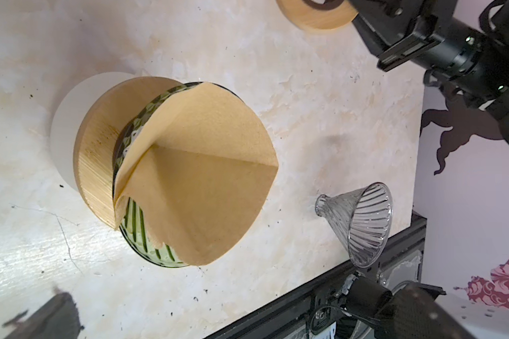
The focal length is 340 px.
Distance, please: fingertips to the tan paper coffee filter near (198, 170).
Roughly 13.6cm.

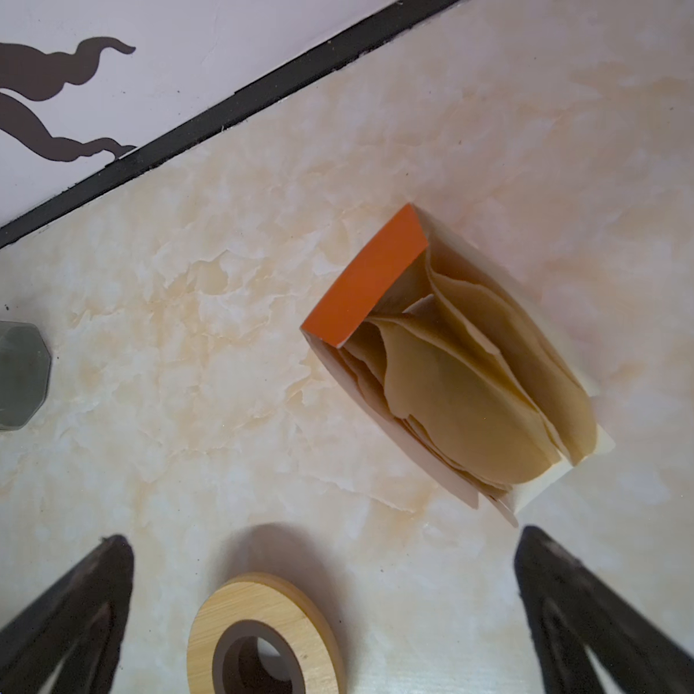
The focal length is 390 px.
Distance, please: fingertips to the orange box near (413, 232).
Roughly 9.0cm.

